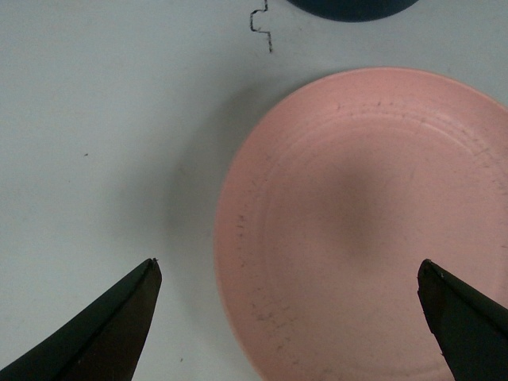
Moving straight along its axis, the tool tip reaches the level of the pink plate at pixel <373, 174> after 5 in.
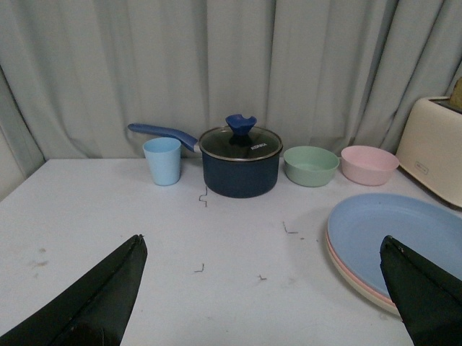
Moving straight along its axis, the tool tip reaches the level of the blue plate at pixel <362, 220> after 12 in.
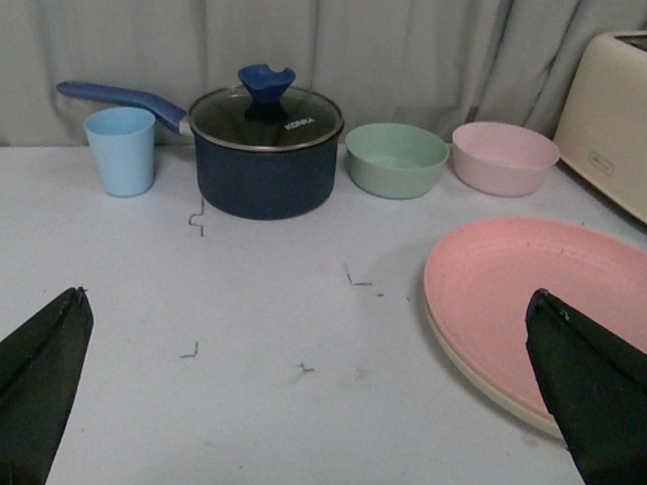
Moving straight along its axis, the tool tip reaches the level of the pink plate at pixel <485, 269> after 12 in.
